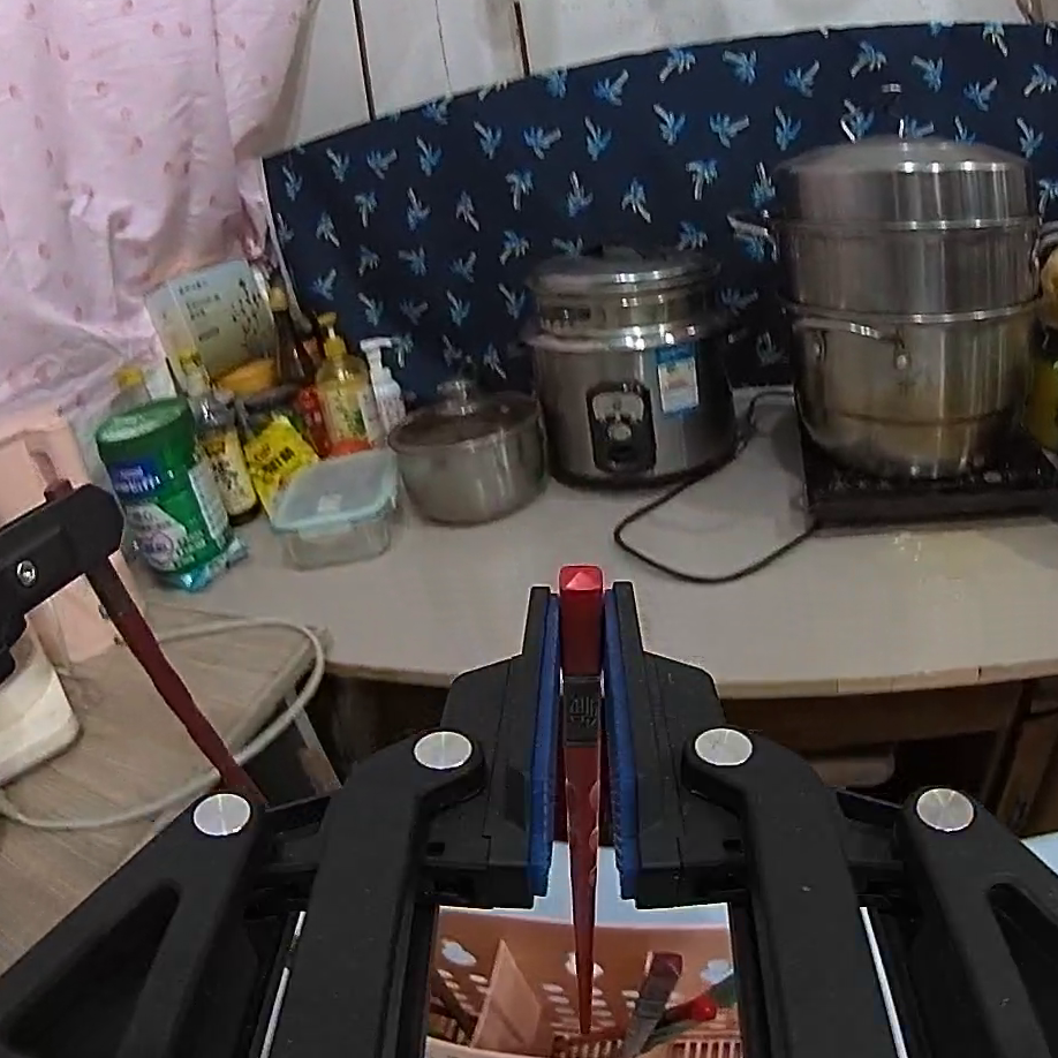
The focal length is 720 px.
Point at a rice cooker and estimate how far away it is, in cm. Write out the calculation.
Position in the image: (626, 339)
Endpoints: (534, 372), (725, 361)
Size in the image = √((725 - 534)² + (372 - 361)²) = 191 px
Real size ≈ 22.2 cm
Distance = focal length · real size / size in the image = 720 · 22.2 / 191 = 83.7 cm
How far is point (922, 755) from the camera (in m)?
0.714
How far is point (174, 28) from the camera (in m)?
0.778
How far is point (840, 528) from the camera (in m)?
0.694
